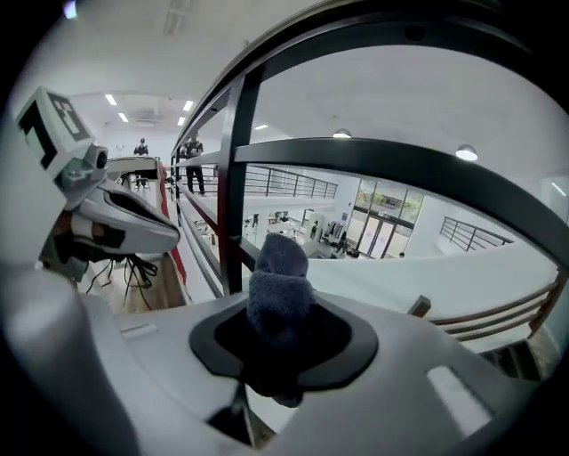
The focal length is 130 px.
the spot at pixel column 240, row 124 distance to camera:
0.20 meters
depth excess of the spot at pixel column 370, row 287 over the spot at pixel column 331, row 161:
1.27 meters
camera range gap the spot at pixel column 329, row 121 over the spot at pixel column 396, row 288:
2.63 meters
